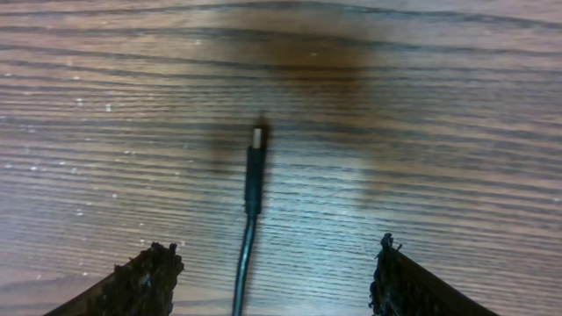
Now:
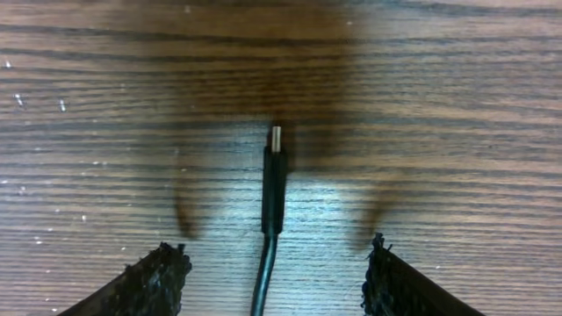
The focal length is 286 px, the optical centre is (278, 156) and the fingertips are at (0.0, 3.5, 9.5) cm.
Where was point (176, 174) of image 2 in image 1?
[184, 164]
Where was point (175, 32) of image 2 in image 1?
[188, 58]
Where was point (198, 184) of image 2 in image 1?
[201, 174]
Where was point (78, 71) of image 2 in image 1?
[122, 83]
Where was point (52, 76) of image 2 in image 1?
[104, 86]
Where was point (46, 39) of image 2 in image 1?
[103, 61]
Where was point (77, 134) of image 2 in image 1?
[116, 129]
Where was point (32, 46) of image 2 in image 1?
[93, 66]
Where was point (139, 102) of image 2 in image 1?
[161, 107]
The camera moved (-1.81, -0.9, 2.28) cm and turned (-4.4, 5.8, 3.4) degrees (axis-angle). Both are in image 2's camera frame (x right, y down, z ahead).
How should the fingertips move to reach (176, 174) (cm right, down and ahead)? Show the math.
Match in image 1: (184, 164)
Lens distortion: small
Without the rotation = (184, 164) rotated by (4.4, -5.8, -3.4) degrees = (151, 149)
Disparity in x = 151 - 176 = -25 px
Pixels from centre = 151 - 278 = -127 px
Depth = (focal length * move right - pixels from centre * move ahead) / disparity = (286 * (-1.81) - (-127) * 2.28) / (-25) = (-517.66 - (-289.56)) / (-25) = -228.1 / (-25) = 9.1 cm
Right of the camera = (x - centre x) * depth / focal length = (176 - 278) * 9.1 / 286 = -3.2 cm
Down from the camera = (y - centre y) * depth / focal length = (174 - 156) * 9.1 / 286 = 0.6 cm
From the fingertips = (right, down, depth) - fingertips = (-3.2, 0.6, 9.1) - (0.0, 3.5, 9.5) = (-3.2, -2.9, -0.4) cm
Between the fingers? no
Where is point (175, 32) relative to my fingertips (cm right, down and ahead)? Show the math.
Match in image 1: (188, 58)
Lens distortion: small
Without the rotation = (188, 58) rotated by (4.4, -5.8, -3.4) degrees = (145, 35)
Disparity in x = 145 - 175 = -30 px
Pixels from centre = 145 - 278 = -133 px
Depth = (focal length * move right - pixels from centre * move ahead) / disparity = (286 * (-1.81) - (-133) * 2.28) / (-30) = (-517.66 - (-303.24)) / (-30) = -214.42 / (-30) = 7.1 cm
Right of the camera = (x - centre x) * depth / focal length = (175 - 278) * 7.1 / 286 = -2.6 cm
Down from the camera = (y - centre y) * depth / focal length = (32 - 156) * 7.1 / 286 = -3.1 cm
From the fingertips = (right, down, depth) - fingertips = (-2.6, -3.1, 7.1) - (0.0, 3.5, 9.5) = (-2.6, -6.6, -2.4) cm
Between the fingers? no
